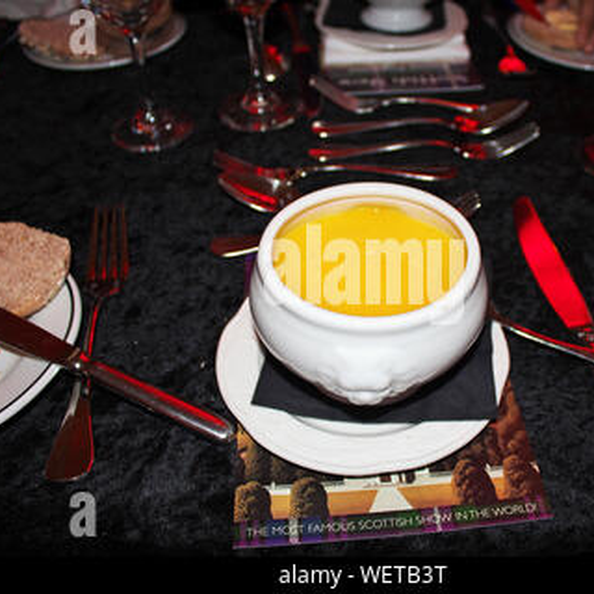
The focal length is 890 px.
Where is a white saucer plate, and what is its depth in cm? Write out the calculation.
Location: (335, 435)
Edge pixels: (219, 390), (461, 446)
Apparent span = sqrt((461 - 219)^2 + (446 - 390)^2) = 248 px
Physical span ≈ 12.2 cm
Depth = focal length * physical span / apparent span = 890 * 12.2 / 248 = 43.8 cm
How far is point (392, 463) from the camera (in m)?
0.423
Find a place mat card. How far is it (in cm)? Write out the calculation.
Location: (392, 496)
Edge pixels: (236, 507), (537, 474)
Apparent span = sqrt((537 - 236)^2 + (507 - 474)^2) = 303 px
Physical span ≈ 15.0 cm
Depth = focal length * physical span / apparent span = 890 * 15.0 / 303 = 44.1 cm
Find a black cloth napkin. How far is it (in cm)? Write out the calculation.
Location: (413, 409)
Edge pixels: (253, 400), (494, 388)
Apparent span = sqrt((494 - 253)^2 + (400 - 388)^2) = 241 px
Physical span ≈ 12.2 cm
Depth = focal length * physical span / apparent span = 890 * 12.2 / 241 = 45.1 cm
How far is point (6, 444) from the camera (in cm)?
46.6
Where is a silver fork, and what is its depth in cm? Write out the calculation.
Location: (101, 288)
Edge pixels: (65, 479), (116, 206)
Apparent span = sqrt((116 - 65)^2 + (479 - 206)^2) = 278 px
Physical span ≈ 17.2 cm
Depth = focal length * physical span / apparent span = 890 * 17.2 / 278 = 55.1 cm
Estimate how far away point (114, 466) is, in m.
0.458
